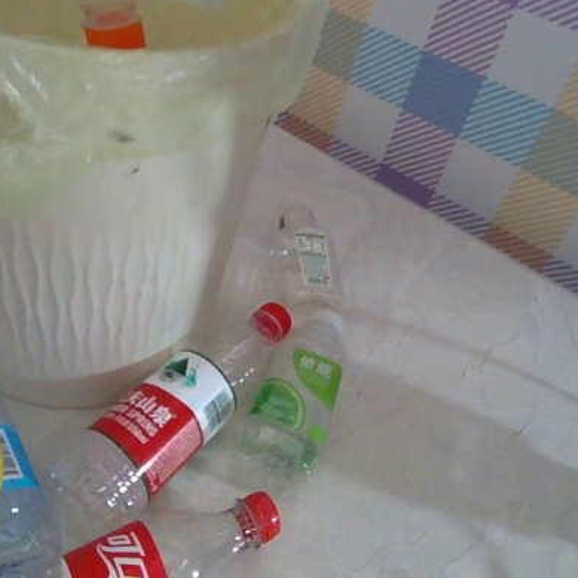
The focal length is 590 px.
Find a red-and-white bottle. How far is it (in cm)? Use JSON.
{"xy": [150, 433], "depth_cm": 37.4}
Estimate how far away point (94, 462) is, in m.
0.356
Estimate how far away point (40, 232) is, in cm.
32.2
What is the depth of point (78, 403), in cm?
44.0
